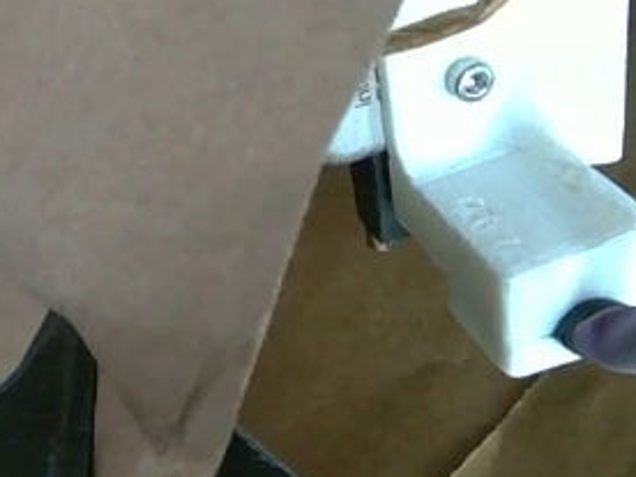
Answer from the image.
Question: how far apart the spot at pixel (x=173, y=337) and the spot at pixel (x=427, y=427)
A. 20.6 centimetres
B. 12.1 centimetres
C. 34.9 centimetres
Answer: B.

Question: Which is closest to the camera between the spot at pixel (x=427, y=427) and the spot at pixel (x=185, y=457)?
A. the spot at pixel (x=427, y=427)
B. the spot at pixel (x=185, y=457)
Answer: B.

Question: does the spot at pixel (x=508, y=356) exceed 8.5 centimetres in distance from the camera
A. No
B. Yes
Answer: B.

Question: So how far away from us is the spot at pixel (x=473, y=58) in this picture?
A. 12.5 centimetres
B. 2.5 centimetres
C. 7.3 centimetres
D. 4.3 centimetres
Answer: A.

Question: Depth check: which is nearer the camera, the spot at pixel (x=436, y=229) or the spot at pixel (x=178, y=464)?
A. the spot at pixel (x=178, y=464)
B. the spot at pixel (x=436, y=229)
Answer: A.

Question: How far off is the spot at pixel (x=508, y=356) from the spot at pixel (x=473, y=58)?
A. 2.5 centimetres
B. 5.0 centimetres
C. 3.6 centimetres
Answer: C.

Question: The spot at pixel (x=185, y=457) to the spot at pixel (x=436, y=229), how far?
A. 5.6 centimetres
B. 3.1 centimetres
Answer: A.

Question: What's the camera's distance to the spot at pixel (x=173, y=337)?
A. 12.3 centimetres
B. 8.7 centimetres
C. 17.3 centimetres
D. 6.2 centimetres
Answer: B.

